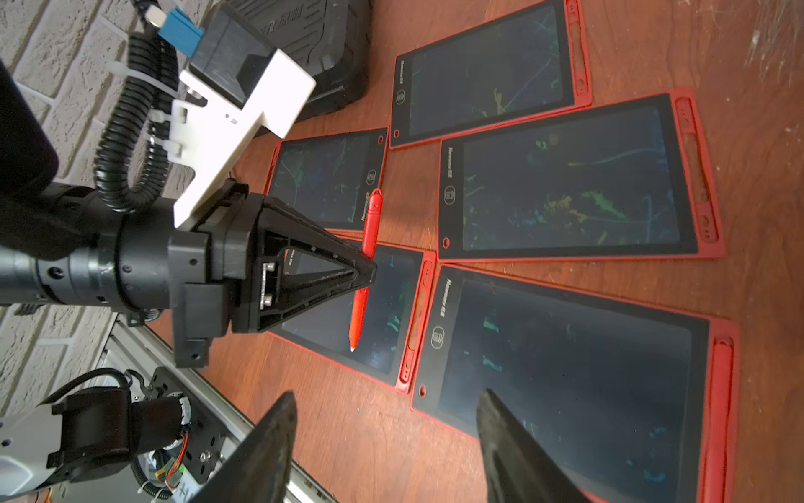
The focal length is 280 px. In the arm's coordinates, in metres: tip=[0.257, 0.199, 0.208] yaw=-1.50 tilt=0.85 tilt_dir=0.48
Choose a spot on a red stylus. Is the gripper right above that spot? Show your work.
Red stylus: pixel (359, 311)
Going straight down, the gripper lands at: (477, 366)
Offset right in the picture ≈ -0.076 m
Offset up in the picture ≈ 0.042 m
Picture right, in the arm's axes = (cos(yaw), sin(yaw)) = (cos(-1.50), sin(-1.50)) = (0.071, -0.997)
Picture up, in the arm's axes = (-sin(yaw), cos(yaw)) = (0.997, 0.071)
Move = offset right × picture right + offset up × picture up = -0.076 × (0.071, -0.997) + 0.042 × (0.997, 0.071) = (0.036, 0.079) m
Target = tip + move = (0.257, 0.199) + (0.036, 0.079) = (0.293, 0.278) m
Distance to move = √(0.036² + 0.079²) = 0.087 m
Lined up (within 0.02 m)? 0.087 ≥ 0.02, so no
